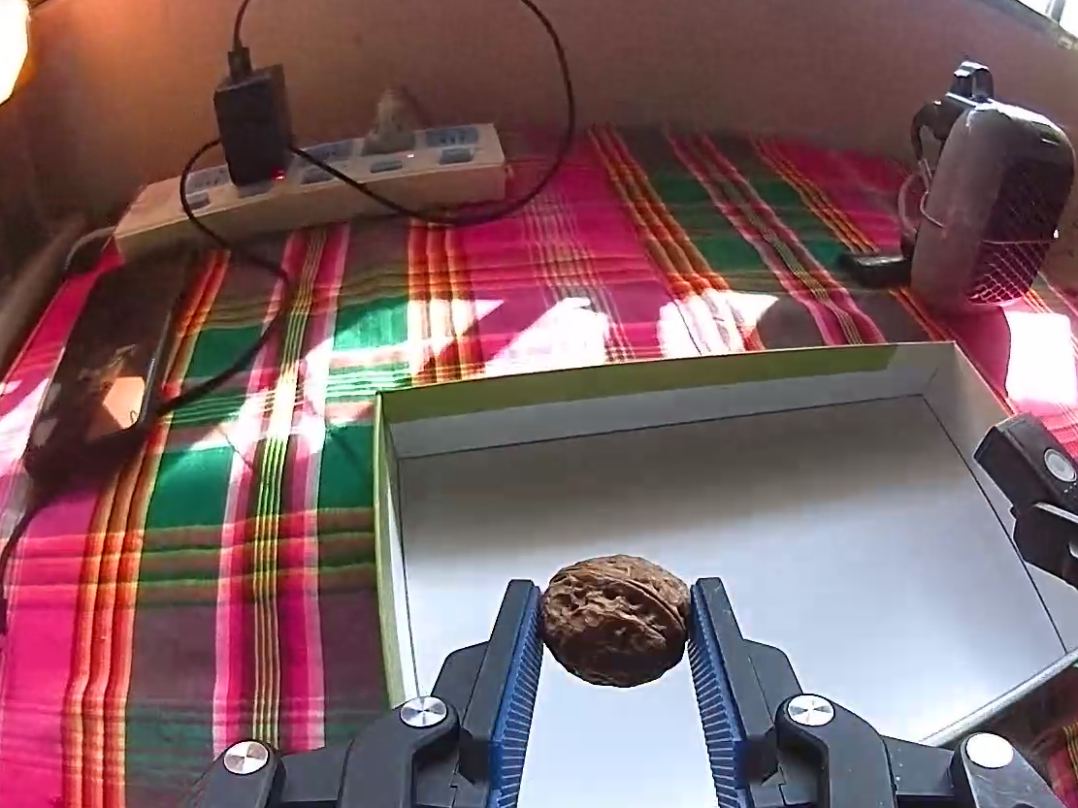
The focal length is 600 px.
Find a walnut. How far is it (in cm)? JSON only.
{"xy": [614, 615], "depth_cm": 10.6}
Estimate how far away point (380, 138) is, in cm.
31.3
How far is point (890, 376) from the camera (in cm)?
24.2
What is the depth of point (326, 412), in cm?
21.5
